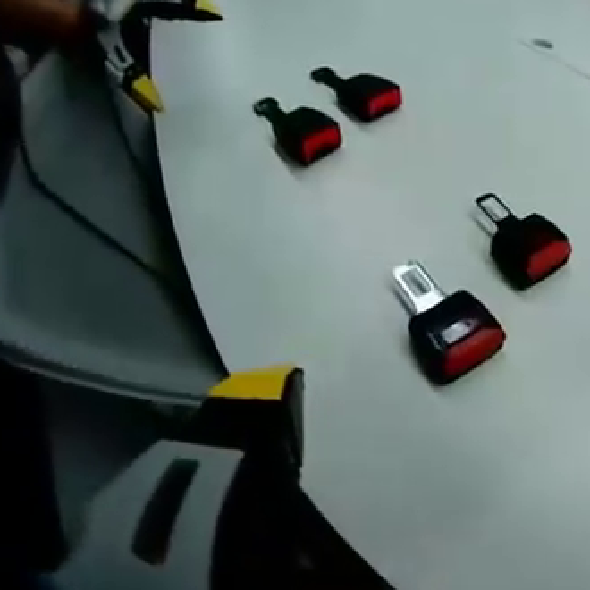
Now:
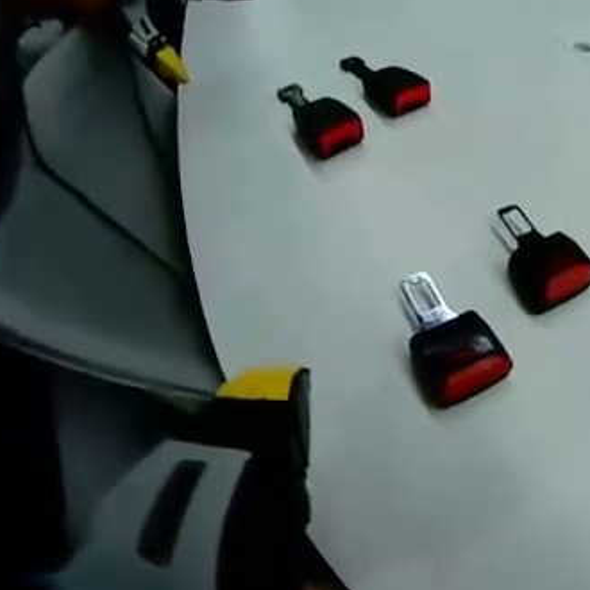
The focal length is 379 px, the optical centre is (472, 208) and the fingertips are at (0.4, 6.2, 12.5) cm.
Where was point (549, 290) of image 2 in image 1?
[531, 267]
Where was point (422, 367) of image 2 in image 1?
[421, 347]
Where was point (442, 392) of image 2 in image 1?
[441, 369]
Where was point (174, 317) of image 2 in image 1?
[171, 321]
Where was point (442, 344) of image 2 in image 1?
[438, 324]
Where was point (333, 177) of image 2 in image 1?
[315, 182]
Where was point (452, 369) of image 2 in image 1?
[450, 347]
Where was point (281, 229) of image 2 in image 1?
[271, 234]
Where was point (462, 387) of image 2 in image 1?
[460, 362]
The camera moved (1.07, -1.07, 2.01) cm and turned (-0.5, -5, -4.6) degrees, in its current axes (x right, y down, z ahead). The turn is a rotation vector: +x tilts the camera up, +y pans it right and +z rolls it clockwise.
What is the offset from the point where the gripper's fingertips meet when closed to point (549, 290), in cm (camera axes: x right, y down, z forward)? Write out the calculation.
Match in image 1: (531, 267)
Lens distortion: too large to triangulate
Depth ≈ 24.1 cm
Right of the camera ≈ 5.1 cm
Down from the camera ≈ 5.4 cm
From the fingertips = (right, down, depth) - fingertips = (5.1, 5.4, 24.1) - (0.4, 6.2, 12.5) = (4.7, -0.8, 11.6) cm
Between the fingers? no
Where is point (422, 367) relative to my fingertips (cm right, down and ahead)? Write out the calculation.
Match in image 1: (421, 347)
Lens distortion: too large to triangulate
Depth ≈ 20.3 cm
Right of the camera ≈ -2.8 cm
Down from the camera ≈ 9.1 cm
From the fingertips = (right, down, depth) - fingertips = (-2.8, 9.1, 20.3) - (0.4, 6.2, 12.5) = (-3.2, 2.9, 7.8) cm
Between the fingers? no
